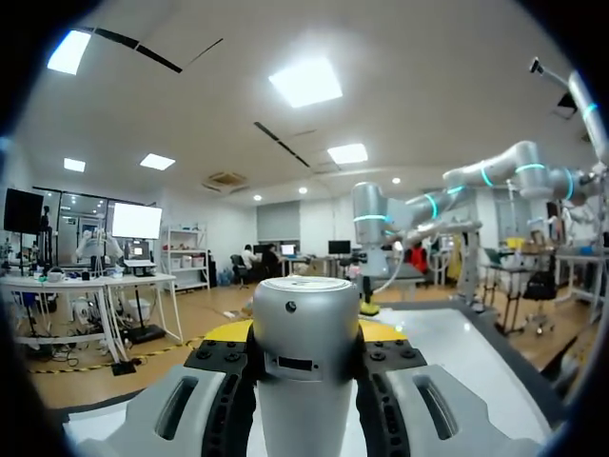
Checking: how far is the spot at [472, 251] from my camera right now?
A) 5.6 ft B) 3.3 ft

A

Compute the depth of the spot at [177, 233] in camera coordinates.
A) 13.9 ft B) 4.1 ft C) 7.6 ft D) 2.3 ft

A

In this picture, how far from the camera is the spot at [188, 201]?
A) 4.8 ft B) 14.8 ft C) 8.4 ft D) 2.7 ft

B

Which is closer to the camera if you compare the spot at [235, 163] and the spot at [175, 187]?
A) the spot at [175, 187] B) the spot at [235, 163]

B

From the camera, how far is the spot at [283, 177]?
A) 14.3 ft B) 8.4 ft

A

